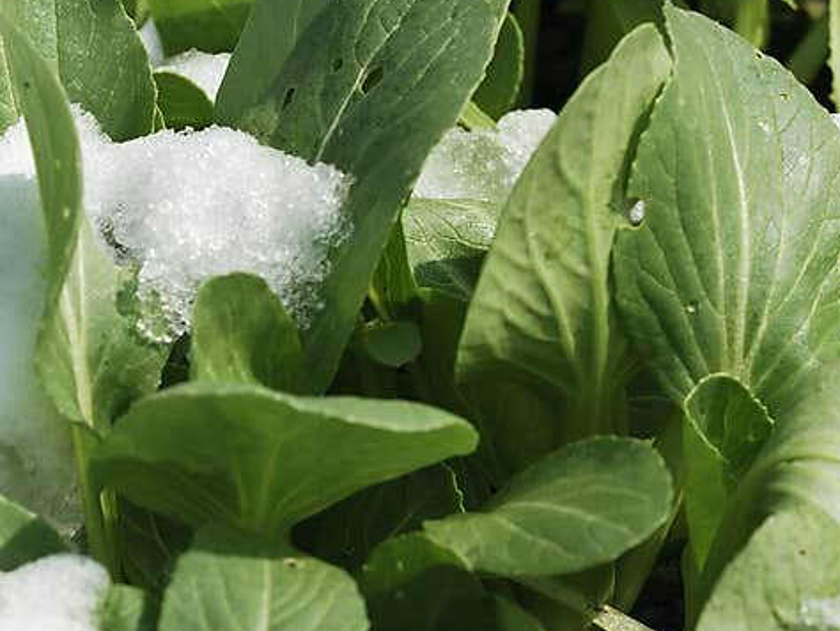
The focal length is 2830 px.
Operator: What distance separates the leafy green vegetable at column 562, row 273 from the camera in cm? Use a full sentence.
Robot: Measured from the camera, the leafy green vegetable at column 562, row 273 is 55.5 centimeters away.
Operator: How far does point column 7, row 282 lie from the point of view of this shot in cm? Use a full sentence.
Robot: Relative to the camera, point column 7, row 282 sits at a depth of 56.2 centimeters.
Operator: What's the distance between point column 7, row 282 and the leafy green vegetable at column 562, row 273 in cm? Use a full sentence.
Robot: The vector from point column 7, row 282 to the leafy green vegetable at column 562, row 273 has a length of 11.0 centimeters.
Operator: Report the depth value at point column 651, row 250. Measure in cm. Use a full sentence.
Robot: Looking through the camera, point column 651, row 250 is about 55.9 centimeters away.
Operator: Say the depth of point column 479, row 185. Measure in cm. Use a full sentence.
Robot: Point column 479, row 185 appears at a camera distance of 62.9 centimeters.
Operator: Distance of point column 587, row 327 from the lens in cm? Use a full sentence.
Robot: Along the camera's viewing axis, point column 587, row 327 is 56.5 centimeters out.
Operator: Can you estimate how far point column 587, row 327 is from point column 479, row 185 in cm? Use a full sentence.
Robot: A straight line from point column 479, row 185 to point column 587, row 327 would be 7.5 centimeters long.
